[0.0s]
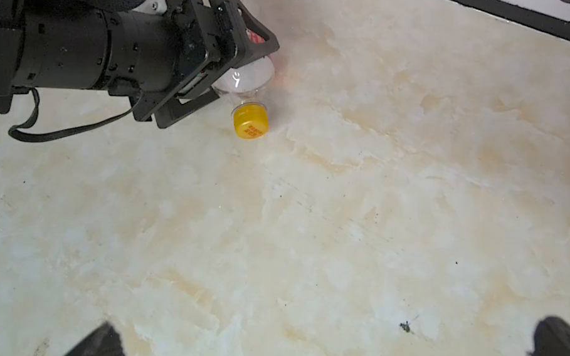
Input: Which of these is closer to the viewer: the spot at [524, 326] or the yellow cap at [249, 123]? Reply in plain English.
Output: Checking the spot at [524, 326] against the yellow cap at [249, 123], the one with less depth is the spot at [524, 326].
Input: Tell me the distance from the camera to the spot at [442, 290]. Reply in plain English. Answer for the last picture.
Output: The range from the camera to the spot at [442, 290] is 32.8 centimeters.
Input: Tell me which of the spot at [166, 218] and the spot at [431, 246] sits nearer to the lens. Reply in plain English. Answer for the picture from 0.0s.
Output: When the spot at [166, 218] and the spot at [431, 246] are compared by distance to the camera, the closer is the spot at [431, 246].
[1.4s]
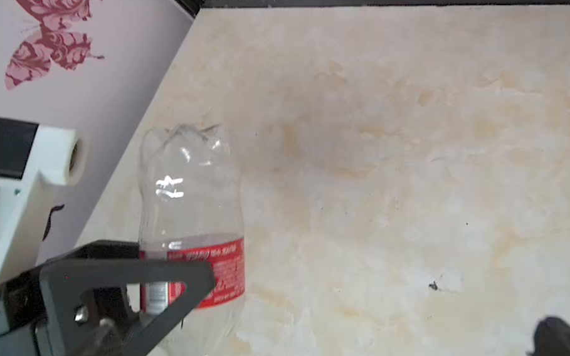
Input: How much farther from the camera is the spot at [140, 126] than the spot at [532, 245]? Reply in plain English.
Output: The range offset of the spot at [140, 126] beyond the spot at [532, 245] is 38.4 centimeters.
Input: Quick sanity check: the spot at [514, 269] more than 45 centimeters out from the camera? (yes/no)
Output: no
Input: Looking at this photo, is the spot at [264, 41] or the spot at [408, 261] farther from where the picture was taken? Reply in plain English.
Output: Between the spot at [264, 41] and the spot at [408, 261], the object deeper in the scene is the spot at [264, 41].
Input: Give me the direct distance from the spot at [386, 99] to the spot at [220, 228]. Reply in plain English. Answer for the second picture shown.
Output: Straight-line distance, the spot at [386, 99] to the spot at [220, 228]: 28.2 centimeters.
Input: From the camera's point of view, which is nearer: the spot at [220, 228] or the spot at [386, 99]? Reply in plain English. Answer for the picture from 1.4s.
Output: From the camera's viewpoint, the closer of the spot at [220, 228] and the spot at [386, 99] is the spot at [220, 228].
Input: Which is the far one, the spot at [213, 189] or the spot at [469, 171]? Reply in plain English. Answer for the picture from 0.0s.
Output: Of the spot at [213, 189] and the spot at [469, 171], the more remote from the camera is the spot at [213, 189].
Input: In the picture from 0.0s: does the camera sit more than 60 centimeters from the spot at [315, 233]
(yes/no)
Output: no
